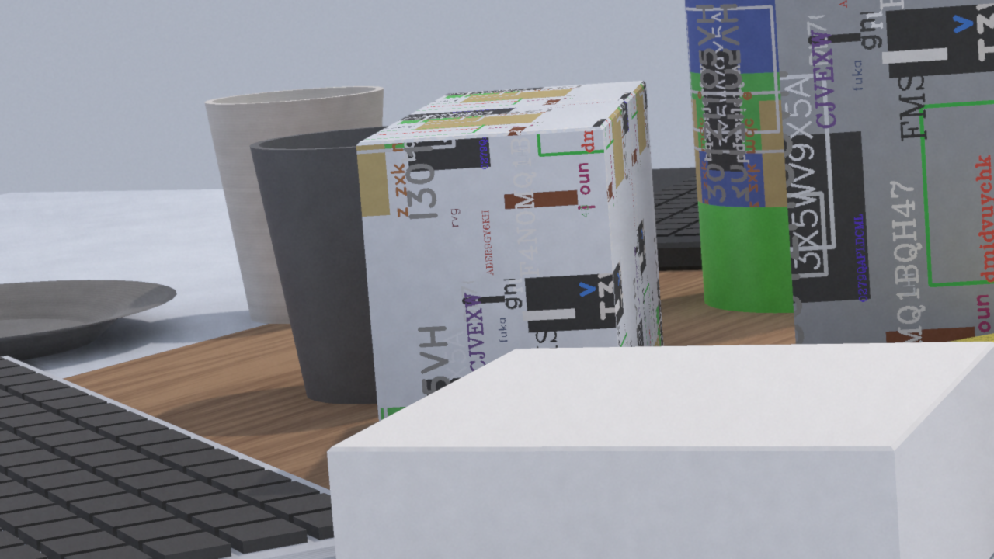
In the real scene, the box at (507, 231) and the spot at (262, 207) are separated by 14.9 in, point to point.
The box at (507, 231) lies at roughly 27.4 in from the camera.
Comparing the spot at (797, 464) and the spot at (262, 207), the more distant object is the spot at (262, 207).
